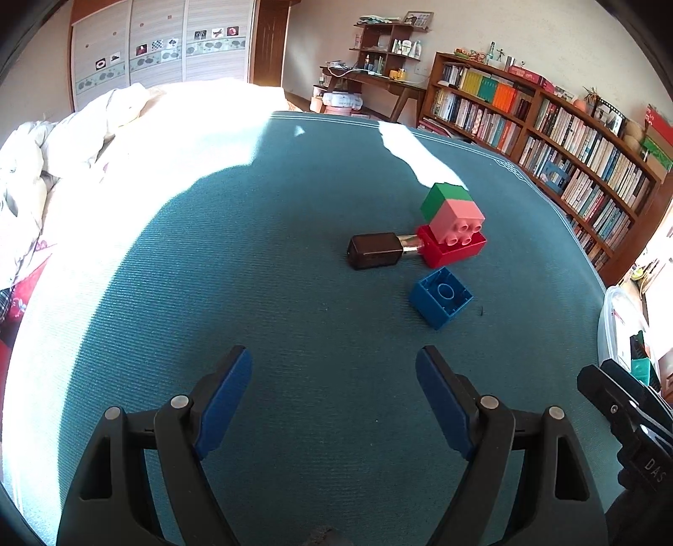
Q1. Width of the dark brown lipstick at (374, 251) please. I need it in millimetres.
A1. about 24 millimetres

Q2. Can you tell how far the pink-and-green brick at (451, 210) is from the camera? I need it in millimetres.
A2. about 163 millimetres

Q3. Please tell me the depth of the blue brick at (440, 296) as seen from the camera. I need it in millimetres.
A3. about 157 millimetres

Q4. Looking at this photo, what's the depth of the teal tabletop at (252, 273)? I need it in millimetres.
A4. about 168 millimetres

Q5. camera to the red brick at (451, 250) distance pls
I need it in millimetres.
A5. about 183 millimetres

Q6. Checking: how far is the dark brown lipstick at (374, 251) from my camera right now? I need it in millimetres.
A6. about 172 millimetres

